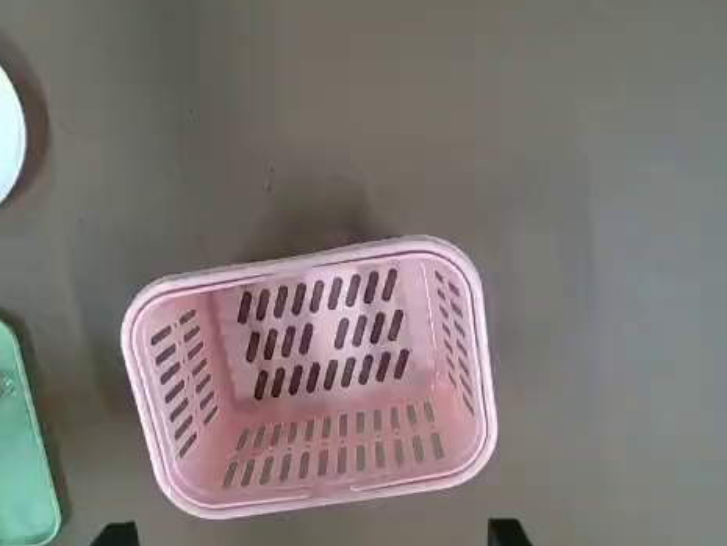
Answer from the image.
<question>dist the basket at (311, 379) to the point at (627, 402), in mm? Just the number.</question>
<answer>325</answer>
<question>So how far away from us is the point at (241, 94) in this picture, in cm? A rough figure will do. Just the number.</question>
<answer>57</answer>
